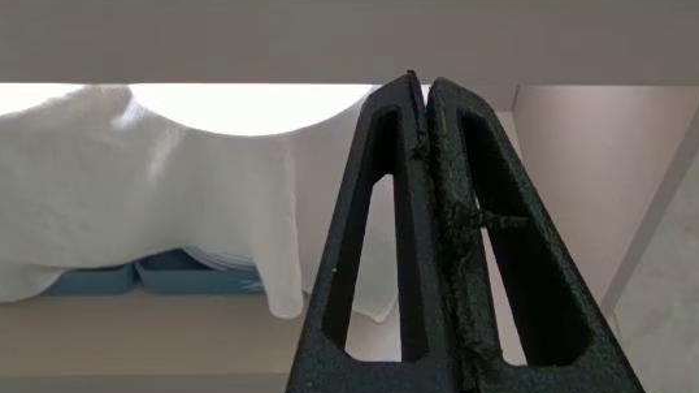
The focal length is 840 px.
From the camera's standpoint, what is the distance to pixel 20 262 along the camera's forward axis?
776 millimetres

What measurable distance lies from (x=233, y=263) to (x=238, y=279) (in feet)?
0.065

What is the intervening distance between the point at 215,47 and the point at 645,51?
0.250 m

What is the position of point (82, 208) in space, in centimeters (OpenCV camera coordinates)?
(-23.2, 1.0, 74.0)

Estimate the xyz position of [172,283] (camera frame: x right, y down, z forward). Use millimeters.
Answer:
(-173, 84, 834)

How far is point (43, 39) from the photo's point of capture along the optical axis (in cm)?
46.4

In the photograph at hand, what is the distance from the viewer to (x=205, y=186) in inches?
27.87

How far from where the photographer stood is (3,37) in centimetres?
46.1

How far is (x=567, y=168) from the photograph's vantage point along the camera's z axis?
2.658 ft

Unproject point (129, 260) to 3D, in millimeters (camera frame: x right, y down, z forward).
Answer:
(-206, 60, 801)

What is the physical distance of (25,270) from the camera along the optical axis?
0.788 meters

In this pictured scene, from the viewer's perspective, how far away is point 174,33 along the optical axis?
46.3 centimetres

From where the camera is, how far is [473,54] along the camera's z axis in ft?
1.596

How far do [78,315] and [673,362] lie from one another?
0.852 metres

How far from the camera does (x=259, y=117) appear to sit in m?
0.674
